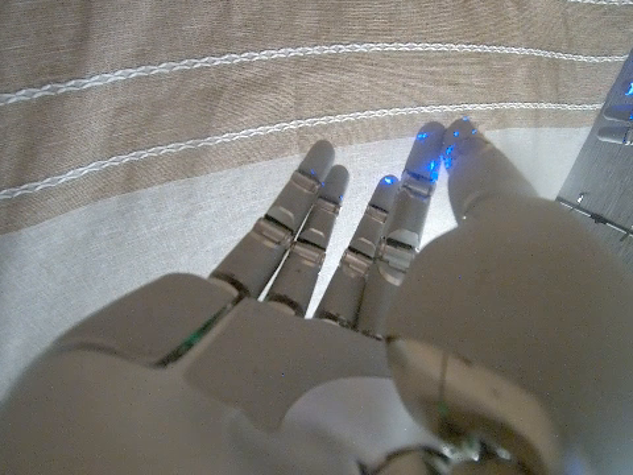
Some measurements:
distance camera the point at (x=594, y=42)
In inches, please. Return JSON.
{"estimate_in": 26.9}
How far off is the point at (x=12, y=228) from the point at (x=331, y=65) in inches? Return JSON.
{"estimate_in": 22.5}
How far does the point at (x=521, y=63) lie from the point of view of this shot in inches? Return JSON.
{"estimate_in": 25.6}
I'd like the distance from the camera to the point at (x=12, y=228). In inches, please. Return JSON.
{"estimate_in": 20.9}
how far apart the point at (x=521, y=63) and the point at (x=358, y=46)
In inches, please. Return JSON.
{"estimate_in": 16.8}
